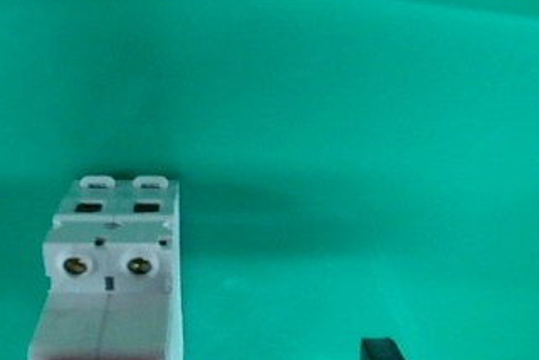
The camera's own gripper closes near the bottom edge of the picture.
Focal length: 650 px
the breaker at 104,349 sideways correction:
0.017 meters to the left
